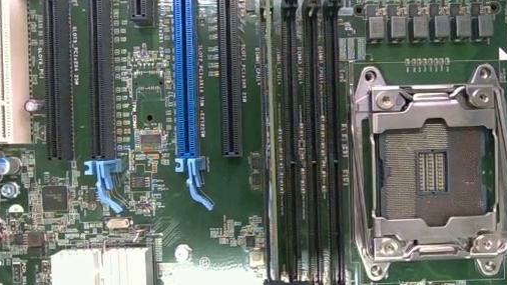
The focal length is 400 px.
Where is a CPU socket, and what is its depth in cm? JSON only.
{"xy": [435, 167], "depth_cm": 18.9}
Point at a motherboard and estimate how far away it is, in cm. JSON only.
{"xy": [200, 283], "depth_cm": 19.1}
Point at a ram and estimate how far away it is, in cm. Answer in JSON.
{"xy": [272, 124], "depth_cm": 18.6}
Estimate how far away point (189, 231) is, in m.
0.191
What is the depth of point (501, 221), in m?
0.188
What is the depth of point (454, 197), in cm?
18.9
